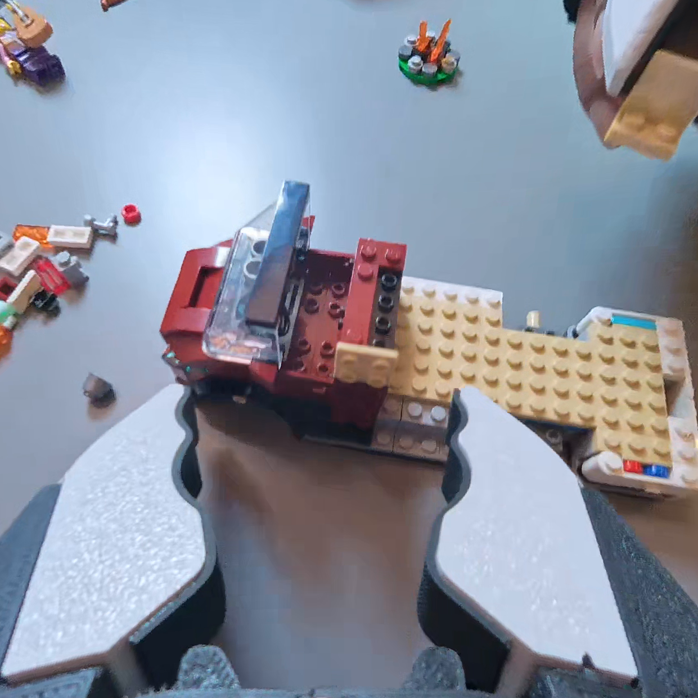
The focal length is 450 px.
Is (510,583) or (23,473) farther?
(23,473)

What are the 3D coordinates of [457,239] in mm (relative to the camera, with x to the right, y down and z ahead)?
(47, -45, 217)

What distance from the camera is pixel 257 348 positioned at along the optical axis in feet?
0.42

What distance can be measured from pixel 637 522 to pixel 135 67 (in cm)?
31.2

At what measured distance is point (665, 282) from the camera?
21.5 centimetres

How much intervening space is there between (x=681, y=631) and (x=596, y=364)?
117 millimetres

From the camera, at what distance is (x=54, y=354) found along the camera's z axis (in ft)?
0.55

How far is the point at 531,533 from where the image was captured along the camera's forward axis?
0.08 m

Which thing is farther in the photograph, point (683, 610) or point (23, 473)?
point (23, 473)

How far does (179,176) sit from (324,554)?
0.18m

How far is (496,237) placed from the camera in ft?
0.72

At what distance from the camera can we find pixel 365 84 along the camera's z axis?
266mm

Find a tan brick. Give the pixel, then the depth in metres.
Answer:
(649,112), 0.124 metres

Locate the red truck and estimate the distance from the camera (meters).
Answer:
(281, 328), 0.129 meters

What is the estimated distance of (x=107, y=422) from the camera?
0.16 metres

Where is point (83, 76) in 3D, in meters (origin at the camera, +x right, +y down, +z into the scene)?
(-0.137, -0.134, 0.249)

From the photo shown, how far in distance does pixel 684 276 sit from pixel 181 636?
24.4cm

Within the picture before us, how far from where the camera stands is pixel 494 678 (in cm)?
6.1
